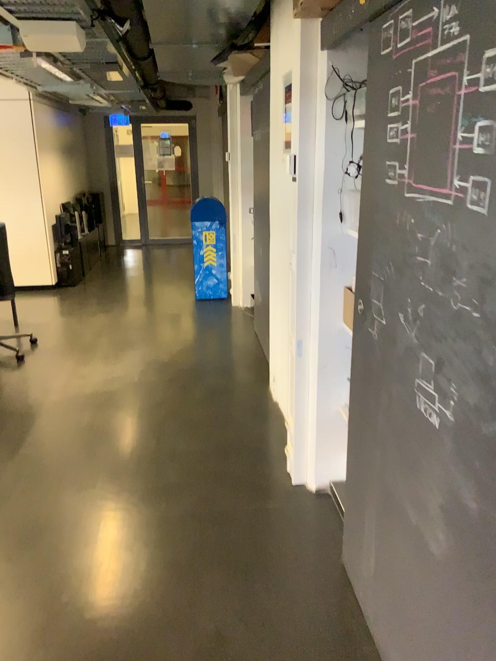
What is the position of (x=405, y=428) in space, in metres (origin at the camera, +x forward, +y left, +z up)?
(1.42, -0.41, -0.27)

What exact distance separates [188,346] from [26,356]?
1.26 metres

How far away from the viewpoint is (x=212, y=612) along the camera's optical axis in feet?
6.31

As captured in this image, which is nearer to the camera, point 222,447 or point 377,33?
point 377,33

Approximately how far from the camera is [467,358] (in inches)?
42.7

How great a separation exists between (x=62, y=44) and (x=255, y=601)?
9.23ft

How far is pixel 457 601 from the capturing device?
3.88 ft

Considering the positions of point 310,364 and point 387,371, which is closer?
point 387,371

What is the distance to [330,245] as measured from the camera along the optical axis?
226cm

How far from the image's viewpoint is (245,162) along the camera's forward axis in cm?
445

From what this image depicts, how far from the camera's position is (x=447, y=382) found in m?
1.18

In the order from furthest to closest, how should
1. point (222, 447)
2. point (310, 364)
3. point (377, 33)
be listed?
point (222, 447)
point (310, 364)
point (377, 33)

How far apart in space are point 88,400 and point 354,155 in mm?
2346

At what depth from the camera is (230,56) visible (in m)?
3.87

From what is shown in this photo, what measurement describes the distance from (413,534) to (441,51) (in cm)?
114

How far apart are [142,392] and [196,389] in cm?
36

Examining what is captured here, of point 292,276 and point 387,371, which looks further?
point 292,276

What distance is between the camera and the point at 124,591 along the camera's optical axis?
201cm

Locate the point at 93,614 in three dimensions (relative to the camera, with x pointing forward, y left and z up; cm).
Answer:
(191, 54, -101)

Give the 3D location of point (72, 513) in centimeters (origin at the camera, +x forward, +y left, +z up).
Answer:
(244, 78, -85)

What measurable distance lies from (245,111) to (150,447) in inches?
109

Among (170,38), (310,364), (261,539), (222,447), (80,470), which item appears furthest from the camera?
(170,38)

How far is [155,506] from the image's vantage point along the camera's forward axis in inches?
98.2
